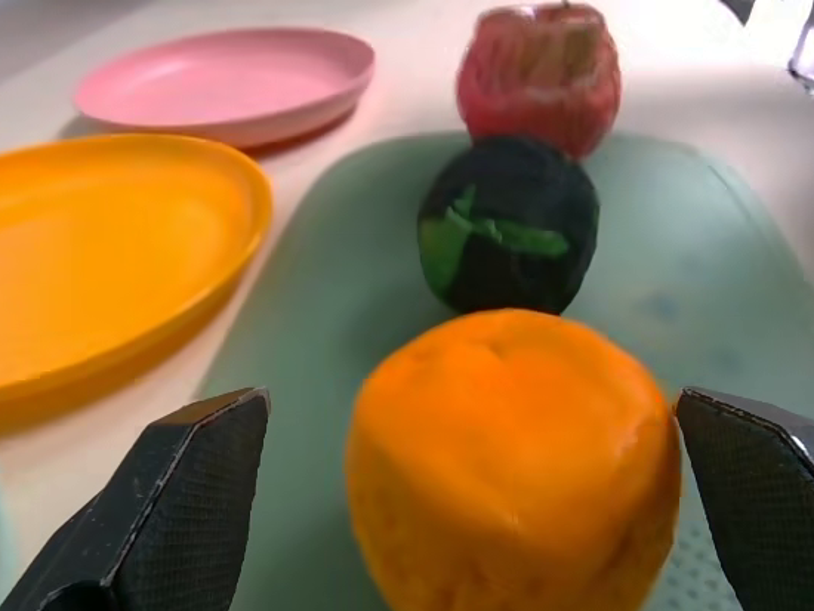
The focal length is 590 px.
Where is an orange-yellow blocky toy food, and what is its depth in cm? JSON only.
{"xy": [515, 477], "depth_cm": 9.1}
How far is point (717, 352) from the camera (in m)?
0.191
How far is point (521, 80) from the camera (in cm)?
24.3
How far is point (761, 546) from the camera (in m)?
0.077
